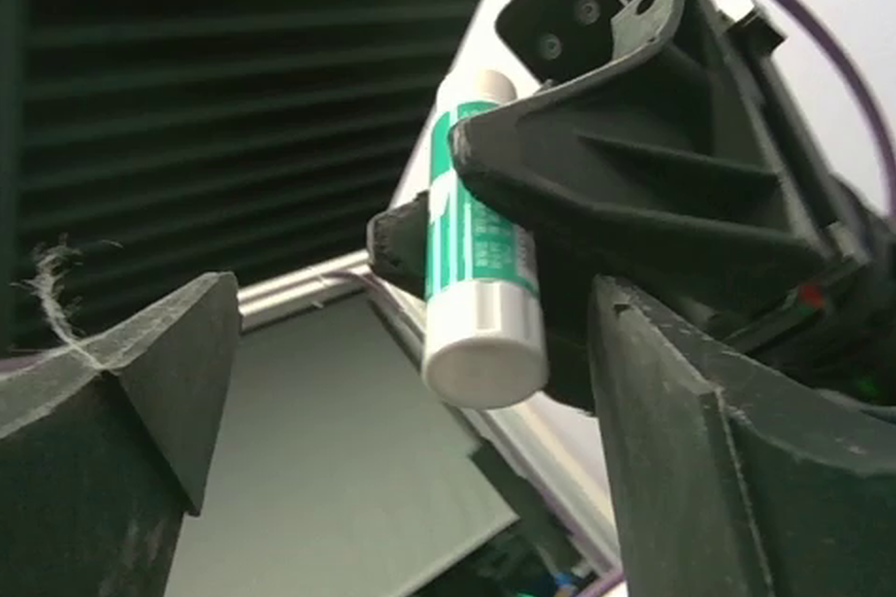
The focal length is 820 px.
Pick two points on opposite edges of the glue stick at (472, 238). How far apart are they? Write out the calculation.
Real span: about 1.8 cm
Edge pixels: (428, 238), (530, 238)
Apparent span = 530 - 428 = 102 px
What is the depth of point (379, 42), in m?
3.340
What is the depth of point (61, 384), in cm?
9.3
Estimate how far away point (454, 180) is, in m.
0.153
